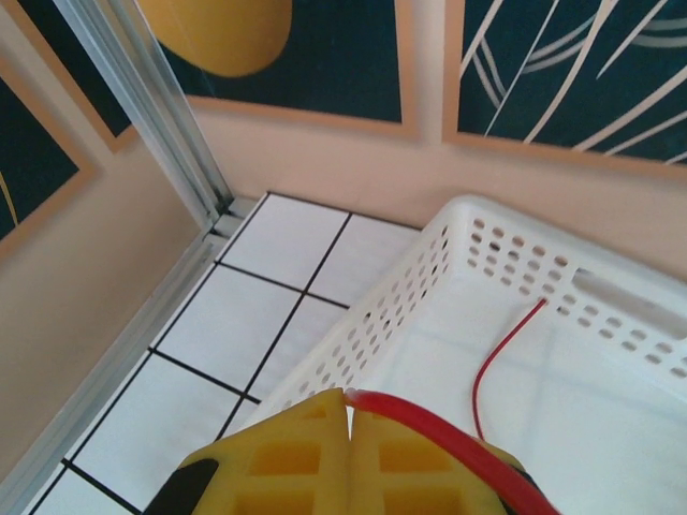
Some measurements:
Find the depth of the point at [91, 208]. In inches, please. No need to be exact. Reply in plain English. Seen from the camera, the point at [91, 208] lies at a depth of 15 inches.
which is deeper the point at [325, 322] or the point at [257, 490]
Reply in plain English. Measured from the camera, the farther of the point at [325, 322] and the point at [257, 490] is the point at [325, 322].
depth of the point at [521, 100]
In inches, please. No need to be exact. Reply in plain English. The point at [521, 100] sits 10 inches from the camera.
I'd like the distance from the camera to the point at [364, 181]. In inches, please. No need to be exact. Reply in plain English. From where the picture was taken, the point at [364, 181] is about 15 inches away.
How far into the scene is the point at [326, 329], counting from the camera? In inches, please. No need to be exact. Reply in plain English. Along the camera's viewing axis, the point at [326, 329] is 14 inches out.
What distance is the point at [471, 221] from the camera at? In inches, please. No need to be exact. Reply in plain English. The point at [471, 221] lies at roughly 12 inches from the camera.
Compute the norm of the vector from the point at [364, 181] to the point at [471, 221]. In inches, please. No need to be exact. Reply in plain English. The distance from the point at [364, 181] to the point at [471, 221] is 5 inches.
